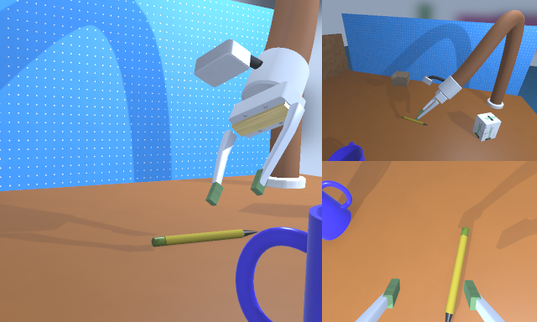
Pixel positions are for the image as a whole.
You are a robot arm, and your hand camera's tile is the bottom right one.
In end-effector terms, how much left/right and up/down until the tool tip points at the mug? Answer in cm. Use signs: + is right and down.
(-18.5, -5.7)
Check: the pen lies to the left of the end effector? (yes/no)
No
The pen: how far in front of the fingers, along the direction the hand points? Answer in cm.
3.6
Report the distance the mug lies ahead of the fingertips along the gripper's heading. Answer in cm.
15.1
